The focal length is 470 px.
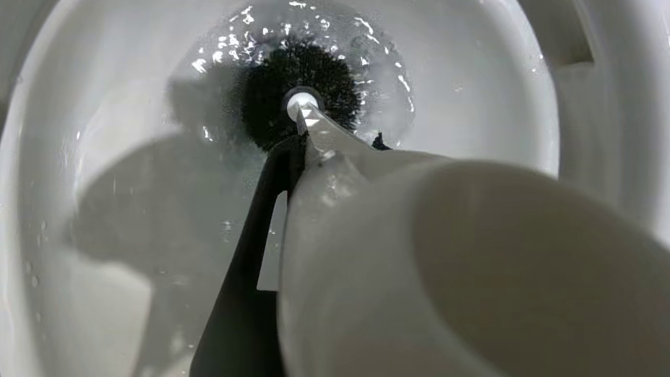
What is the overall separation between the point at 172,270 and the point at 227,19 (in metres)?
0.153

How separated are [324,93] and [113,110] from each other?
0.120 m

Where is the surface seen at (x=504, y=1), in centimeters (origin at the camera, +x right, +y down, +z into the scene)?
(8.2, -9.1, 23.2)

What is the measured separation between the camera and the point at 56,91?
21.4cm

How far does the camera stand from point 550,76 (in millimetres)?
242

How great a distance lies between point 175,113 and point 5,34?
98 millimetres

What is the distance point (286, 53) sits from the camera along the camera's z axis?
0.877 ft

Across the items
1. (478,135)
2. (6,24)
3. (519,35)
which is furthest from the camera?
(478,135)

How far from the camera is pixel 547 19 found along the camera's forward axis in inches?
8.81

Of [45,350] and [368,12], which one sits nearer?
[45,350]

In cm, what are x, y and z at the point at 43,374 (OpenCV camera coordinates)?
(-15.0, 9.6, 22.6)

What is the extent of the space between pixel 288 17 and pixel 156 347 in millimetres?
219

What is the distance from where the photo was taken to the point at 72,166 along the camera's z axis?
0.797 feet

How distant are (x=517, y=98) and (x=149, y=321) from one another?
0.829 feet

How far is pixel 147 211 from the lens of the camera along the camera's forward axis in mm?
262

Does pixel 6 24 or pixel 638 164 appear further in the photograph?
pixel 638 164

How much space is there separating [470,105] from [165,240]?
196 mm

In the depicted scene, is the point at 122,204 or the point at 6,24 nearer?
the point at 6,24

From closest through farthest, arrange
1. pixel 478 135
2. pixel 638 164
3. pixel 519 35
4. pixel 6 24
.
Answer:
pixel 6 24
pixel 638 164
pixel 519 35
pixel 478 135

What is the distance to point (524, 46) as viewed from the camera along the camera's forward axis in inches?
9.43

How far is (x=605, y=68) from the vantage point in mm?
209

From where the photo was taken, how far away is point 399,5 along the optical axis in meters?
0.264

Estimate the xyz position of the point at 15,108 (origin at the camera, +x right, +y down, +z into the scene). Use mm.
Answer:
(-142, -35, 193)
